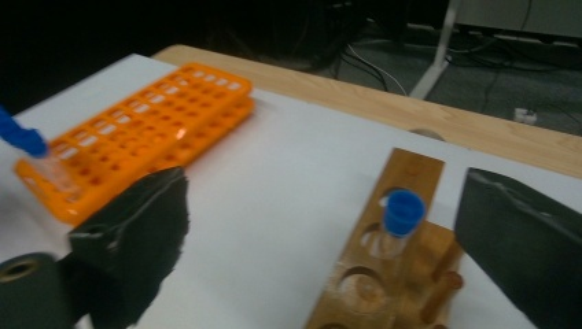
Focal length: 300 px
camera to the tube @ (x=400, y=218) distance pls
4.9 inches.

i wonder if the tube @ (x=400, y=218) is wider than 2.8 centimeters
No.

